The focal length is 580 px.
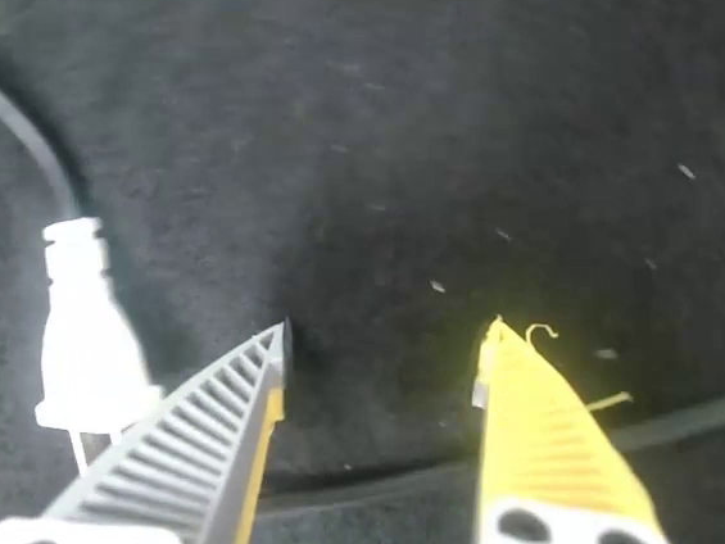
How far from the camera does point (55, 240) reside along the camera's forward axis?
11.3 cm

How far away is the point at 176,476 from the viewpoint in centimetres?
8.4

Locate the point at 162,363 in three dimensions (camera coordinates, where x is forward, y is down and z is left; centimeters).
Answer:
(12.2, 1.9, 4.2)

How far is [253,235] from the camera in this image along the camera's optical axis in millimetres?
114

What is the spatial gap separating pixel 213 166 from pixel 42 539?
6.7 cm

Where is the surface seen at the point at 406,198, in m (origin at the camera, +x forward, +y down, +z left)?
(0.112, -0.014, -0.008)

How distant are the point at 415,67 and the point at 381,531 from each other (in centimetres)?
10.1

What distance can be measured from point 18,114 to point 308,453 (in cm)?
8.9

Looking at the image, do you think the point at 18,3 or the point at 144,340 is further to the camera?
the point at 144,340

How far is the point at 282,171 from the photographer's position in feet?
0.362

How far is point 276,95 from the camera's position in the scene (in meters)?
0.106

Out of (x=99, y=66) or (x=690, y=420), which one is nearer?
(x=99, y=66)

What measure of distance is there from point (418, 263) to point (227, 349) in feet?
0.143

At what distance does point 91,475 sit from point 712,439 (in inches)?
4.87

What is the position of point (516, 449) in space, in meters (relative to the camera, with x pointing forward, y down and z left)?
(0.089, 0.027, -0.023)

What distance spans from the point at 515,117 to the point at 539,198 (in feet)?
0.053

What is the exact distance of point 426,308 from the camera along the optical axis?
0.392ft

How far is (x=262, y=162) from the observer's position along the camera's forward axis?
4.32 inches

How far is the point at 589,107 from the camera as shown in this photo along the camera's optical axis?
0.354ft

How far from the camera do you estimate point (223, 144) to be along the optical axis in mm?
109
